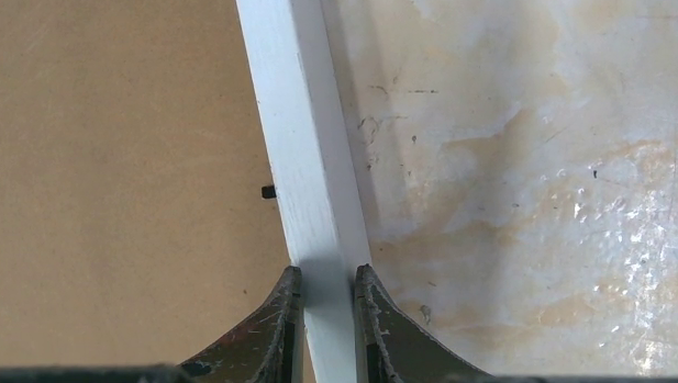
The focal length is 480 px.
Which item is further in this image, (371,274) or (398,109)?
(398,109)

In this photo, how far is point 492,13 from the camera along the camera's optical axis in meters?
0.144

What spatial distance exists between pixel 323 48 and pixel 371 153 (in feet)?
0.123

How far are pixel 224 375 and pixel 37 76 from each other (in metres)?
0.179

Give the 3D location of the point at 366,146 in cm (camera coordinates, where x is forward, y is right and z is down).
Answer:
(16.2, 0.9, -1.5)

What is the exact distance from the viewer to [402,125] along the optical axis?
157 millimetres

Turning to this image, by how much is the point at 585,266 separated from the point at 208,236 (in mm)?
126

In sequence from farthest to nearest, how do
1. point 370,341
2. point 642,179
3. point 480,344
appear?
1. point 480,344
2. point 642,179
3. point 370,341

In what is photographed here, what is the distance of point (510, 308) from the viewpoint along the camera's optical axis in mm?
149

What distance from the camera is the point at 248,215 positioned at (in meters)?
0.169

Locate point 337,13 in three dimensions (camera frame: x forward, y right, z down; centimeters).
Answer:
(16.2, 0.0, -6.0)

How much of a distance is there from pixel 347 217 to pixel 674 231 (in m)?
0.094

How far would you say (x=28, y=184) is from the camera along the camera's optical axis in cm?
20.1

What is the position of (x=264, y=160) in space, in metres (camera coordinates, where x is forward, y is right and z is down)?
(0.165, -0.026, -0.010)

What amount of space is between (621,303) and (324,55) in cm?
11.9

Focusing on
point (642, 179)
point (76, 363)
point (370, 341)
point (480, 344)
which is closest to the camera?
point (370, 341)

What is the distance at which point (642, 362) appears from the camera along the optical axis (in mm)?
136

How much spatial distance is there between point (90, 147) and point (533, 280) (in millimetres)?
169

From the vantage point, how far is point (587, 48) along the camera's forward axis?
0.444 feet

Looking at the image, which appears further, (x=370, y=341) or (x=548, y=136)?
(x=548, y=136)

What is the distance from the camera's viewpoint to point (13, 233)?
0.207 m

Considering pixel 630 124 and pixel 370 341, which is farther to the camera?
pixel 630 124

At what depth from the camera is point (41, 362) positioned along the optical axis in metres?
0.207
